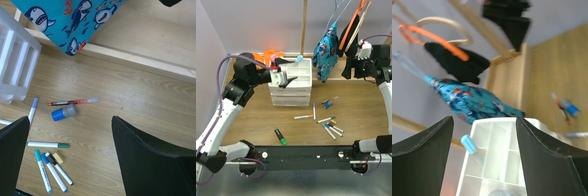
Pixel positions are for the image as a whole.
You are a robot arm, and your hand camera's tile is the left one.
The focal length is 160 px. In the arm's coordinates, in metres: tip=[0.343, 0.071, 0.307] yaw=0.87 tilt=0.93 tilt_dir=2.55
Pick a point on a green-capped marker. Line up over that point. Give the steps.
Green-capped marker: at (46, 144)
Going straight down, the gripper lands at: (89, 111)
Offset right in the picture ≈ -0.121 m
Offset up in the picture ≈ -0.092 m
Picture right, in the arm's axes = (cos(yaw), sin(yaw)) = (cos(0.87), sin(0.87)) = (0.645, 0.764)
Picture up, in the arm's axes = (-sin(yaw), cos(yaw)) = (-0.764, 0.645)
Move = offset right × picture right + offset up × picture up = -0.121 × (0.645, 0.764) + (-0.092) × (-0.764, 0.645) = (-0.008, -0.152) m
Target = tip + move = (0.343, 0.071) + (-0.008, -0.152) = (0.335, -0.081) m
Length of the move = √((-0.008)² + (-0.152)²) = 0.152 m
Lined up before moving (within 0.02 m)? 0.152 ≥ 0.02, so no
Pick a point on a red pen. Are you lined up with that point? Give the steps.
Red pen: at (71, 101)
Going straight down, the gripper lands at: (89, 111)
Offset right in the picture ≈ -0.050 m
Offset up in the picture ≈ 0.027 m
Picture right, in the arm's axes = (cos(yaw), sin(yaw)) = (cos(0.87), sin(0.87)) = (0.645, 0.764)
Picture up, in the arm's axes = (-sin(yaw), cos(yaw)) = (-0.764, 0.645)
Move = offset right × picture right + offset up × picture up = -0.050 × (0.645, 0.764) + 0.027 × (-0.764, 0.645) = (-0.053, -0.021) m
Target = tip + move = (0.343, 0.071) + (-0.053, -0.021) = (0.290, 0.050) m
Length of the move = √((-0.053)² + (-0.021)²) = 0.057 m
Lined up (within 0.02 m)? 0.057 ≥ 0.02, so no
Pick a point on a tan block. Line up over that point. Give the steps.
Tan block: at (59, 157)
Going straight down, the gripper lands at: (89, 111)
Offset right in the picture ≈ -0.084 m
Offset up in the picture ≈ -0.123 m
Picture right, in the arm's axes = (cos(yaw), sin(yaw)) = (cos(0.87), sin(0.87)) = (0.645, 0.764)
Picture up, in the arm's axes = (-sin(yaw), cos(yaw)) = (-0.764, 0.645)
Move = offset right × picture right + offset up × picture up = -0.084 × (0.645, 0.764) + (-0.123) × (-0.764, 0.645) = (0.040, -0.144) m
Target = tip + move = (0.343, 0.071) + (0.040, -0.144) = (0.383, -0.073) m
Length of the move = √(0.040² + (-0.144)²) = 0.149 m
Lined up before moving (within 0.02 m)? 0.149 ≥ 0.02, so no
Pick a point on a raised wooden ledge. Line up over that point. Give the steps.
Raised wooden ledge: at (157, 49)
Going straight down, the gripper lands at: (89, 111)
Offset right in the picture ≈ 0.177 m
Offset up in the picture ≈ 0.158 m
Picture right, in the arm's axes = (cos(yaw), sin(yaw)) = (cos(0.87), sin(0.87)) = (0.645, 0.764)
Picture up, in the arm's axes = (-sin(yaw), cos(yaw)) = (-0.764, 0.645)
Move = offset right × picture right + offset up × picture up = 0.177 × (0.645, 0.764) + 0.158 × (-0.764, 0.645) = (-0.007, 0.237) m
Target = tip + move = (0.343, 0.071) + (-0.007, 0.237) = (0.336, 0.308) m
Length of the move = √((-0.007)² + 0.237²) = 0.237 m
Lined up before moving (within 0.02 m)? 0.237 ≥ 0.02, so no
